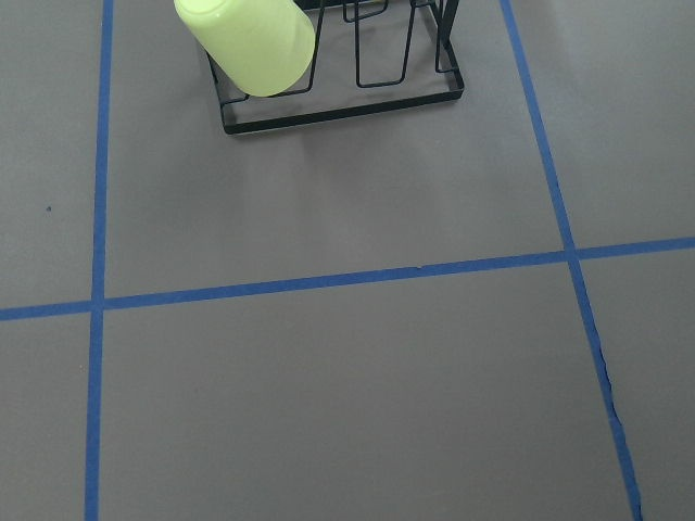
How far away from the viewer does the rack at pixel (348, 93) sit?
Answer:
19 inches.
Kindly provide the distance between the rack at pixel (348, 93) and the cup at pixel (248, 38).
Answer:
6 inches.
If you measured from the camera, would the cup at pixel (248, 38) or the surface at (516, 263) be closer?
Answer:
The cup at pixel (248, 38).
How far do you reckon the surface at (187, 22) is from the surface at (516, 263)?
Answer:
12 inches.
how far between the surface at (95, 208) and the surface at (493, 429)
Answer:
15 inches.
